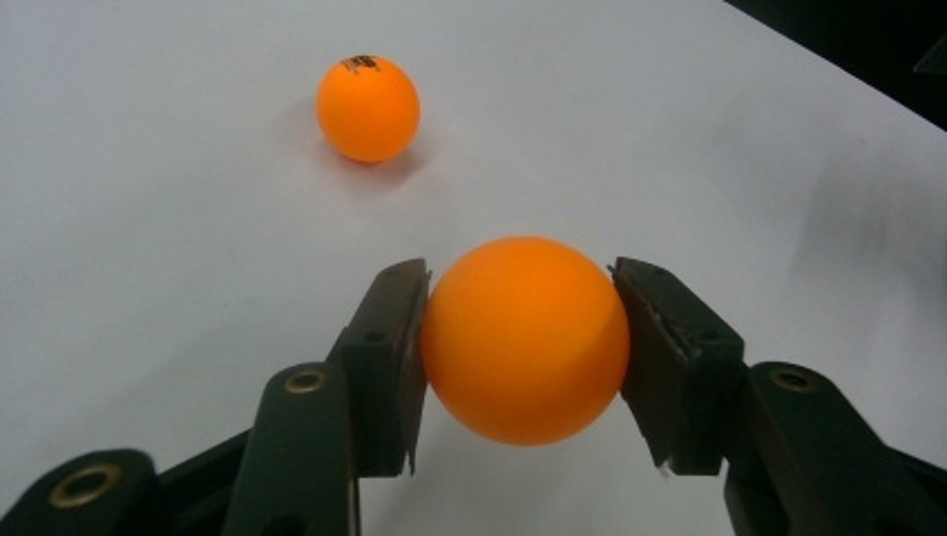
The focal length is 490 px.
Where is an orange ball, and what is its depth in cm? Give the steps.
Location: (367, 94)
Opposite edges: (367, 56), (367, 161)
Size in pixels = 161 - 56 = 105 px
Actual size ≈ 3.8 cm
Distance = focal length * actual size / size in pixels = 490 * 3.8 / 105 = 17.7 cm
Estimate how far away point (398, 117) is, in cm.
18.1
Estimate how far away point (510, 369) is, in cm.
7.0
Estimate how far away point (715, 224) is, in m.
0.239
